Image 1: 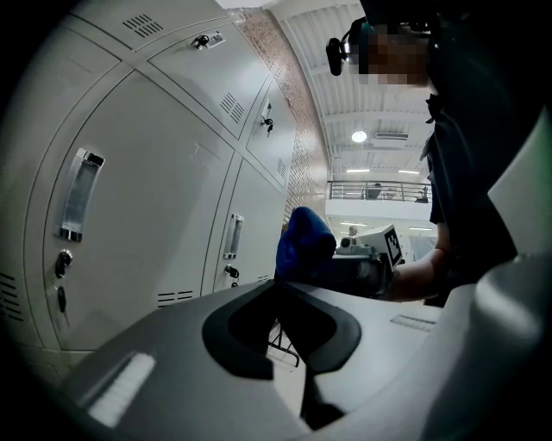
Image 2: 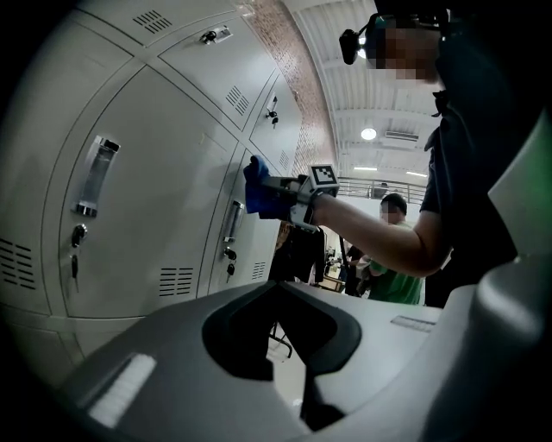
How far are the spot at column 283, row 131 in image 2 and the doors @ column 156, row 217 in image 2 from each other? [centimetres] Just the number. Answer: 54
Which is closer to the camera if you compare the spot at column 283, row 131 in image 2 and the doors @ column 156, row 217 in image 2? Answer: doors @ column 156, row 217 in image 2
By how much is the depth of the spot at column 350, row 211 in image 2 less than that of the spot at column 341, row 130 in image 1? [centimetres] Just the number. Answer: 333
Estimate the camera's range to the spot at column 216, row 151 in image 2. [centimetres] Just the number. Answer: 25
